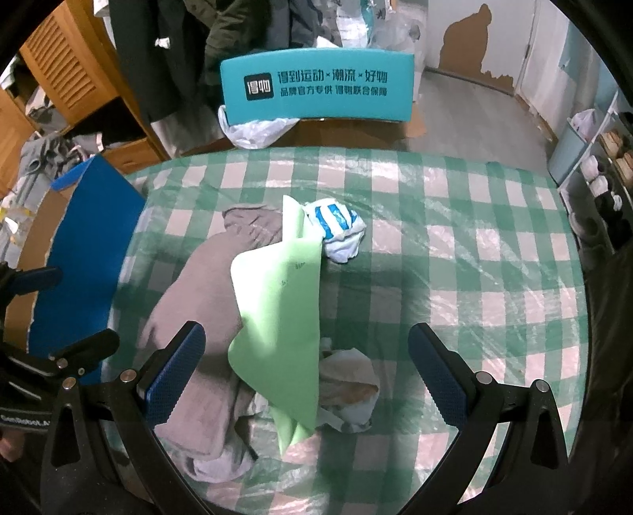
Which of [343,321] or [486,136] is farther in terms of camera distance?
[486,136]

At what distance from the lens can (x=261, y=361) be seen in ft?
0.495

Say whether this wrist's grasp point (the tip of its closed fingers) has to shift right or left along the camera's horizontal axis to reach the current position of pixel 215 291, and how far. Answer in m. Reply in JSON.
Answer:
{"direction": "left", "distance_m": 0.065}

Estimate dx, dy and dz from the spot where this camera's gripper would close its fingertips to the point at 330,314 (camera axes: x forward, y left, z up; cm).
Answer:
(8.9, -2.1, -1.6)

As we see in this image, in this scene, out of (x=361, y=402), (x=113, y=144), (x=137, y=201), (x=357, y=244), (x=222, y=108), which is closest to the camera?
(x=361, y=402)

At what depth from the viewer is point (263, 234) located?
184 millimetres

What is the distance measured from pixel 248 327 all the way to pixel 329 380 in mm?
70

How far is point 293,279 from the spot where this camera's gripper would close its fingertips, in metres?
0.048

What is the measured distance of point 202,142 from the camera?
2.318 feet

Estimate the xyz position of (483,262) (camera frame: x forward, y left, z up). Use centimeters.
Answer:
(20.7, -18.6, -0.7)

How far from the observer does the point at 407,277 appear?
22.0 centimetres

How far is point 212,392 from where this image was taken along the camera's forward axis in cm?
13.8

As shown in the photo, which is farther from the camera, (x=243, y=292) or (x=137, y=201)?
(x=137, y=201)

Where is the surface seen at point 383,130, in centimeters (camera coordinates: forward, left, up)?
(42.6, -15.3, 25.1)

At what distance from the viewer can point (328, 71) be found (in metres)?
0.320

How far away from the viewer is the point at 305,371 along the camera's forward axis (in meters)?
0.154

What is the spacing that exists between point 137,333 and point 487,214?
41.4 cm

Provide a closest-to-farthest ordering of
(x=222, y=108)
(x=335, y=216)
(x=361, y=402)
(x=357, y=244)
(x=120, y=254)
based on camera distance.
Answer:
(x=361, y=402) < (x=335, y=216) < (x=357, y=244) < (x=120, y=254) < (x=222, y=108)

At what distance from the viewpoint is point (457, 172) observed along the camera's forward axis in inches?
9.21

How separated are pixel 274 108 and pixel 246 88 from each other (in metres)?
0.066

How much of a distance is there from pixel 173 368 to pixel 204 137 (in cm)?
82.1

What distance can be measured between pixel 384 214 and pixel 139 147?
89.8 centimetres

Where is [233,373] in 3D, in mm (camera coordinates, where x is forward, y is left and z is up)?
(147, 50, -80)

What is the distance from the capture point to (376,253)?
0.762 feet

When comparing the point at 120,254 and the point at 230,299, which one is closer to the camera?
the point at 230,299

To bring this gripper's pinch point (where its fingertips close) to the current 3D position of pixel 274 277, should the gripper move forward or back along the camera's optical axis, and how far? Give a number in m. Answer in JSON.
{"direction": "forward", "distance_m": 0.039}

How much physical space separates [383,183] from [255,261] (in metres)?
0.166
